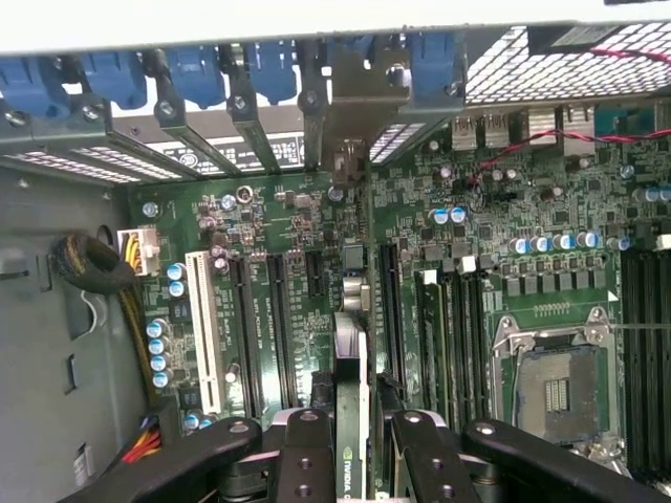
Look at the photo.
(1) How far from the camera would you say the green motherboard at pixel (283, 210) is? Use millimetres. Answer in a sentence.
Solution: I'd say 227 millimeters.
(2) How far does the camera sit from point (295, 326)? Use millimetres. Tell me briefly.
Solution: 231 millimeters, roughly.
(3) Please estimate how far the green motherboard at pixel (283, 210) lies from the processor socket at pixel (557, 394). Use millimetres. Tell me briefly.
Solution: Around 194 millimeters, point to point.
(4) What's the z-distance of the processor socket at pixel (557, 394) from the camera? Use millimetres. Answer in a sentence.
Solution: I'd estimate 243 millimeters.
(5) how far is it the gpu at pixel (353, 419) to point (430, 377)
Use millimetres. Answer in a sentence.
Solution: That's roughly 123 millimeters.
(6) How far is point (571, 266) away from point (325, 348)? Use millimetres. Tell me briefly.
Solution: Around 151 millimeters.
